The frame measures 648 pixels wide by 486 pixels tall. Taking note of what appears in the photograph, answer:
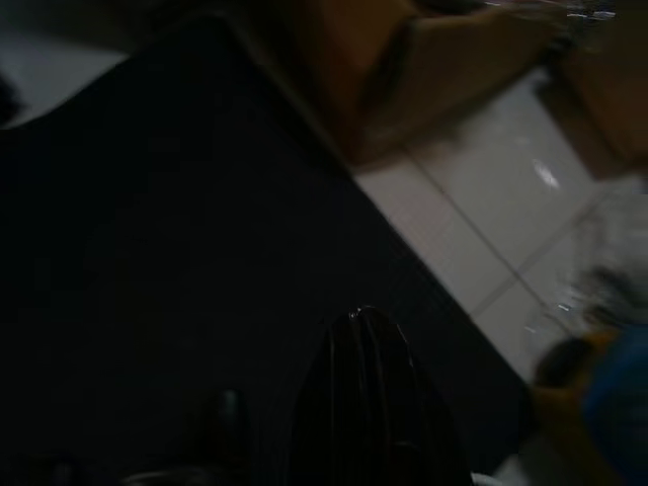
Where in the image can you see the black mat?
(153, 254)

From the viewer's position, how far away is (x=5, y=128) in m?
0.709

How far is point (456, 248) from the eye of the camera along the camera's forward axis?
0.722m

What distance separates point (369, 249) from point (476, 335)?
0.233m

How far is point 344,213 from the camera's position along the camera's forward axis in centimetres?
71.1

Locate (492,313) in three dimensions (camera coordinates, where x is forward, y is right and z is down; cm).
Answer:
(70.4, 29.1, 13.0)

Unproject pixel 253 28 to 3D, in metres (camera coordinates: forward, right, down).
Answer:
(0.811, -0.142, -0.419)

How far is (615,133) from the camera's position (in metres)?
0.769

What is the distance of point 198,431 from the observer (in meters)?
0.596

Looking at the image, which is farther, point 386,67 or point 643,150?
point 643,150

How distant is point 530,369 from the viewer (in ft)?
2.271

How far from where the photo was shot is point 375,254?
698 millimetres

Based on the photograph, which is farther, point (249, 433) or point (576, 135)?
point (576, 135)

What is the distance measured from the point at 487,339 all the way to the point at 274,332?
35.9 cm

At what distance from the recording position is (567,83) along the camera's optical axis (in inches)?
33.35

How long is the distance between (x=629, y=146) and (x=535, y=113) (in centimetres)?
17.7

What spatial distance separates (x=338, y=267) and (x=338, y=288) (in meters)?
0.034
